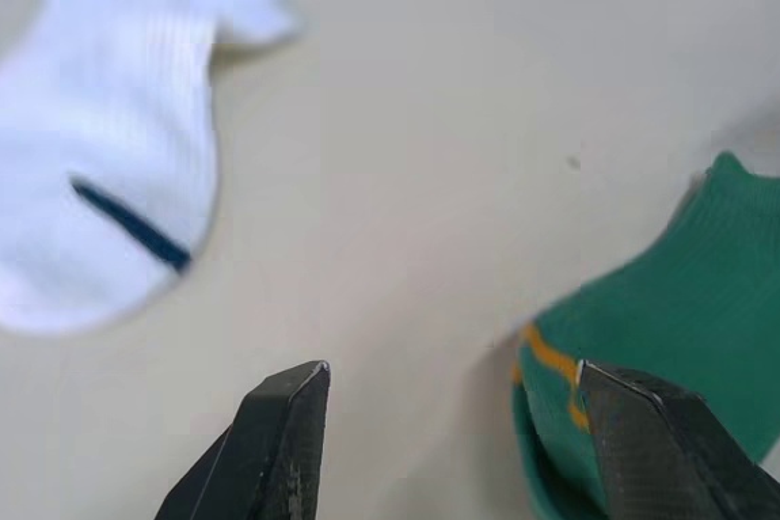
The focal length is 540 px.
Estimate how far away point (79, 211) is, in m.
0.19
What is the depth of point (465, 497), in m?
0.16
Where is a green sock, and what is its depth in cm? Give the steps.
Position in the image: (725, 311)
Endpoints: (622, 267), (775, 440)
Apparent size = √((775 - 622)² + (440 - 267)²) = 231 px
Real size ≈ 7.6 cm
Depth = focal length · real size / apparent size = 540 · 7.6 / 231 = 17.8 cm
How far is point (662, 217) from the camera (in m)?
0.24
